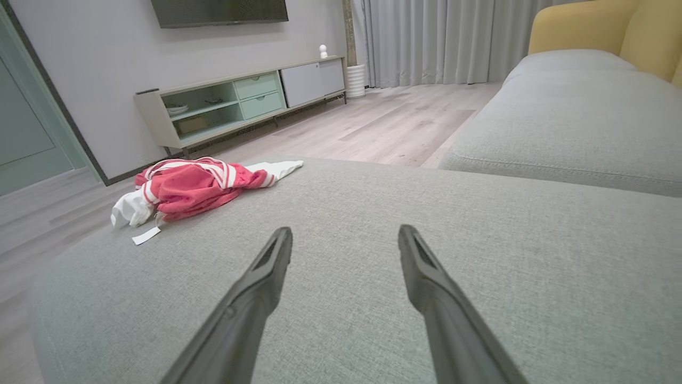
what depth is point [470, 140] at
Maybe 1.9 ft.
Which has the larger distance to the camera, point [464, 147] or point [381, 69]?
It would be point [381, 69].
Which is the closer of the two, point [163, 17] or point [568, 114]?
Point [568, 114] is nearer.
